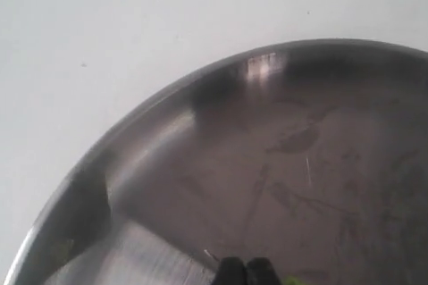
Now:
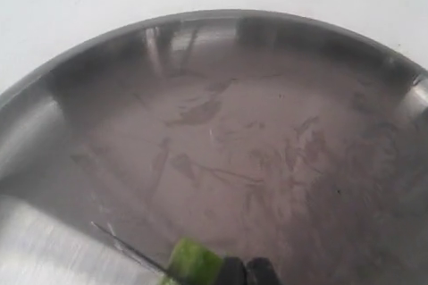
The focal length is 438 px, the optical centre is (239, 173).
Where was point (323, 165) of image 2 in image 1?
[418, 202]
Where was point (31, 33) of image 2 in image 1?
[146, 56]
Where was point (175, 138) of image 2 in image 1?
[274, 166]
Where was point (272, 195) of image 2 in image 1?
[366, 229]
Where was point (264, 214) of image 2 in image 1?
[357, 248]
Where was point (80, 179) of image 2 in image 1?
[185, 201]
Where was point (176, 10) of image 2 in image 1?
[281, 35]
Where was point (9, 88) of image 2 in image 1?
[125, 110]
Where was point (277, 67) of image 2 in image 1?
[379, 98]
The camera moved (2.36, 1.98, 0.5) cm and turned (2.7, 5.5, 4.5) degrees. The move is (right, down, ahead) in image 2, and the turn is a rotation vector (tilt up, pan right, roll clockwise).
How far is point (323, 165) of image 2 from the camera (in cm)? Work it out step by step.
Same point in image 1: (418, 202)
Lens distortion: small
Without the rotation = (418, 202) rotated by (-2.7, -5.5, -4.5) degrees = (374, 209)
Parallax in x = 374 - 323 = 51 px
Pixels from centre = 374 - 239 = 135 px
Depth = (focal length * move right - pixels from centre * move ahead) / parallax = (438 * 2.36 - 135 * 0.5) / 51 = (1033.68 - 67.5) / 51 = 966.18 / 51 = 18.9 cm
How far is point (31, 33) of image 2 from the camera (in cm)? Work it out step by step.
Same point in image 1: (146, 56)
Lens distortion: small
Without the rotation = (146, 56) rotated by (-2.7, -5.5, -4.5) degrees = (94, 84)
Parallax in x = 94 - 31 = 63 px
Pixels from centre = 94 - 239 = -145 px
Depth = (focal length * move right - pixels from centre * move ahead) / parallax = (438 * 2.36 - (-145) * 0.5) / 63 = (1033.68 - (-72.5)) / 63 = 1106.18 / 63 = 17.6 cm
